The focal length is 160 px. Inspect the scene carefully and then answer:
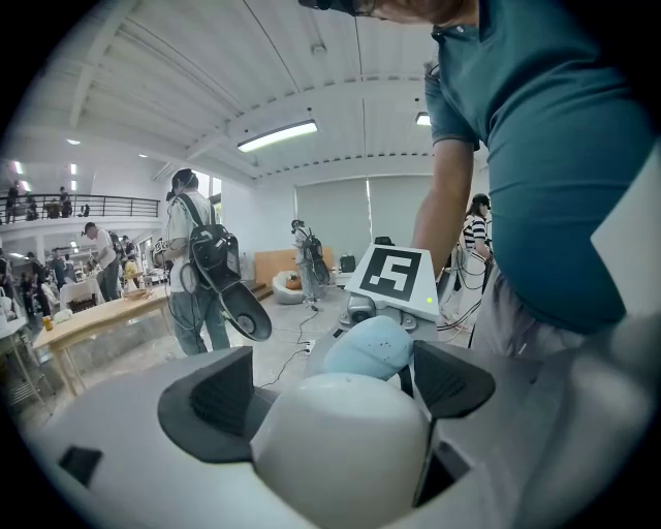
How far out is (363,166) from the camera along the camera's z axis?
2.99 meters

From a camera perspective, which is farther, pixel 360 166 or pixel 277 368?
pixel 360 166

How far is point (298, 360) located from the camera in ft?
4.34

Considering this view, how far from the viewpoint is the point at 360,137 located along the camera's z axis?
2.21 metres

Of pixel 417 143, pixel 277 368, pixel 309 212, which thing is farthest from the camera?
pixel 309 212

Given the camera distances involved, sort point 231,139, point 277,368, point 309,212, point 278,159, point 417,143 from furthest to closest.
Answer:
point 309,212
point 278,159
point 417,143
point 231,139
point 277,368

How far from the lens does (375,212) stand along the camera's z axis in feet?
10.76

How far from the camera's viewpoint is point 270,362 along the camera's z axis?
130.5 cm

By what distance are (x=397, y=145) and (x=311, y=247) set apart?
251.5 cm

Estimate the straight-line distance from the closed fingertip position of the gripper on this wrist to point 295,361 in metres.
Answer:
1.48

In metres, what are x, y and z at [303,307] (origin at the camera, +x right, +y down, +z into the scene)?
(-0.515, 0.646, 2.595)

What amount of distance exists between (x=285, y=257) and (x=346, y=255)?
1.38 metres

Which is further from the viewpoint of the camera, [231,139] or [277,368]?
[231,139]

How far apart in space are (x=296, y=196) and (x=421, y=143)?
9.430 ft

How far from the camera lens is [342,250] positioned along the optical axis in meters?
3.57

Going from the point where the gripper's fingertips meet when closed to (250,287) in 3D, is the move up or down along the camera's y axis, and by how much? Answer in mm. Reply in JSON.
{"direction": "down", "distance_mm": 367}

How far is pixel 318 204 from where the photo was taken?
135.56 inches

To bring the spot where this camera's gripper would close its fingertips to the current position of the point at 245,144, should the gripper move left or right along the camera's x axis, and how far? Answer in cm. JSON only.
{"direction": "left", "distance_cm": 121.1}

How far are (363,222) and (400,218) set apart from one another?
2.733 ft

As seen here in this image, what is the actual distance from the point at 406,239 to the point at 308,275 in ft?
7.53

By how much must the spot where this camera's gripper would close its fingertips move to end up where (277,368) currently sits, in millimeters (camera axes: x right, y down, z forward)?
(-507, 828, 1107)

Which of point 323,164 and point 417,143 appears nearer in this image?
point 417,143

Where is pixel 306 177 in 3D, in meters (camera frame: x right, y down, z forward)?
(-0.619, -2.107, 3.243)

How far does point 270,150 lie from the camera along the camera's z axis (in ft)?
7.70

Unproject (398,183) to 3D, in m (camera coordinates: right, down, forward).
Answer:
(1.418, -1.891, 3.043)

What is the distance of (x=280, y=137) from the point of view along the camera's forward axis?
164.2 centimetres

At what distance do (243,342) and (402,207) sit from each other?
12.312 feet
